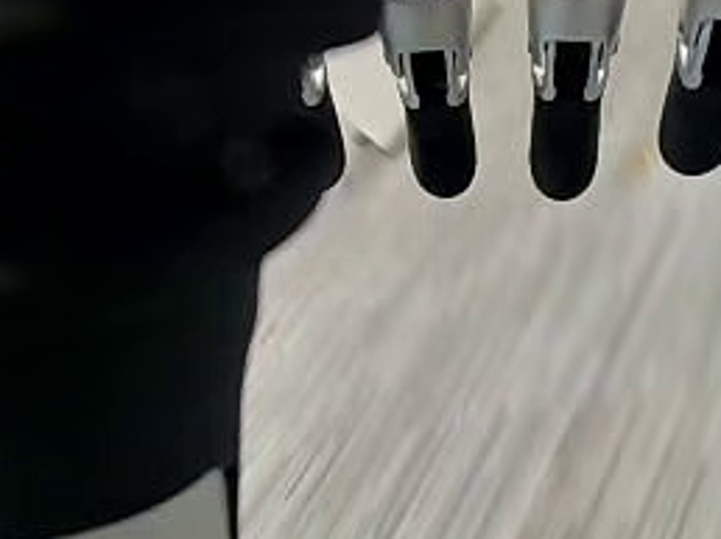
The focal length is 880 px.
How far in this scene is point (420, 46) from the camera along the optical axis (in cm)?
15.9

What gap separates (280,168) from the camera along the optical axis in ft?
0.220

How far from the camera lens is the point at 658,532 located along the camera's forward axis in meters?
0.937

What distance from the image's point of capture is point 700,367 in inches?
42.74

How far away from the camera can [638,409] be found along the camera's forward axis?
3.718 feet

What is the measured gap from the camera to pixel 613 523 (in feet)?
3.318

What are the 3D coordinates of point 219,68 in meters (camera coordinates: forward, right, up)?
(0.060, -0.009, 0.013)

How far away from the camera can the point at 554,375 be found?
54.07 inches

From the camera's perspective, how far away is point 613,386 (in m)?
1.218

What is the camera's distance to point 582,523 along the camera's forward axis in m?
1.059
